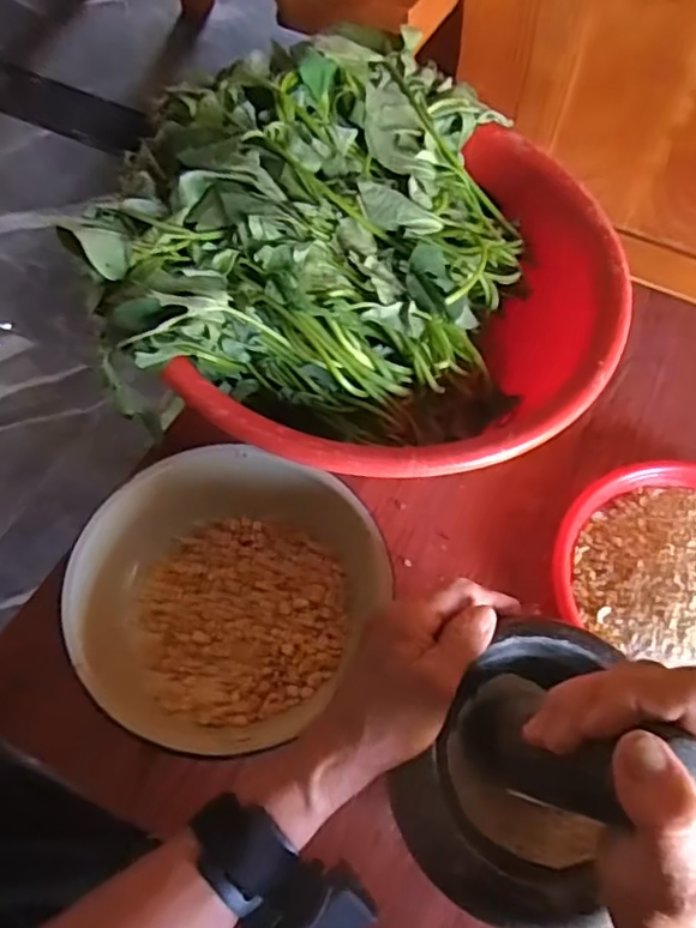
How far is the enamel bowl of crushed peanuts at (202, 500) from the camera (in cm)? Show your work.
Edges: (60, 596), (390, 596)
Physical size ≈ 20.8 cm
Apparent size = 390 - 60 = 330 px
Focal length ≈ 700 px
Depth = focal length × physical size / apparent size = 700 × 20.8 / 330 = 44.1 cm
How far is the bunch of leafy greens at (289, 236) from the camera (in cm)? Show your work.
Edges: (58, 233), (519, 233)
Physical size ≈ 33.8 cm
Apparent size = 519 - 58 = 461 px
Depth = focal length × physical size / apparent size = 700 × 33.8 / 461 = 51.3 cm
